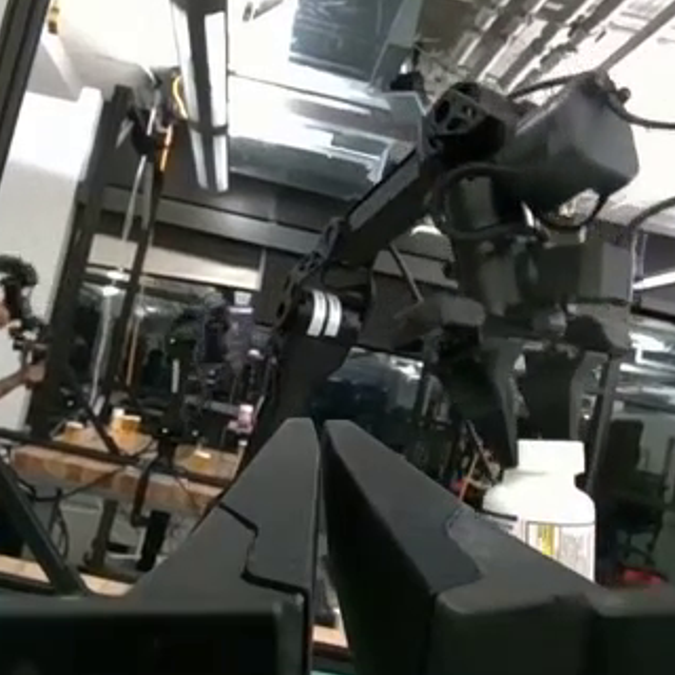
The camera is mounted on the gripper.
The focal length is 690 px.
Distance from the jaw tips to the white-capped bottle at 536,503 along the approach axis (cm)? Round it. 27 cm.
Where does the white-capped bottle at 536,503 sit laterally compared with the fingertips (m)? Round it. Right: 0.16 m.
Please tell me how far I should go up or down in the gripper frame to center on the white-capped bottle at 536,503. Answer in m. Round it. Down: 0.19 m.
